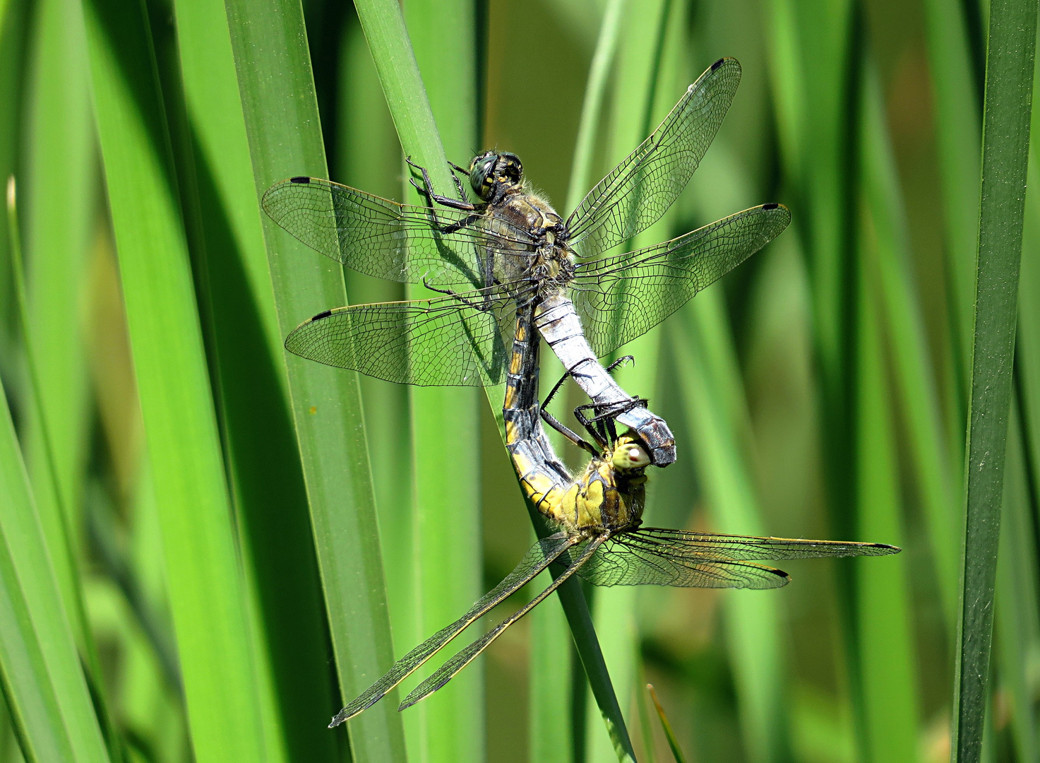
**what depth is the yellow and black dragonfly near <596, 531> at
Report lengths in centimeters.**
11.2

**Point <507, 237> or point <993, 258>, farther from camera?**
point <507, 237>

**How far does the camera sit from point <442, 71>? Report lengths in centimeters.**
9.4

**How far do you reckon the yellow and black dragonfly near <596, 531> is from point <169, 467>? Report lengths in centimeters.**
5.5

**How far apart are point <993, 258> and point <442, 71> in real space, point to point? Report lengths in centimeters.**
6.2

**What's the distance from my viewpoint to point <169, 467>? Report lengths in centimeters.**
9.1

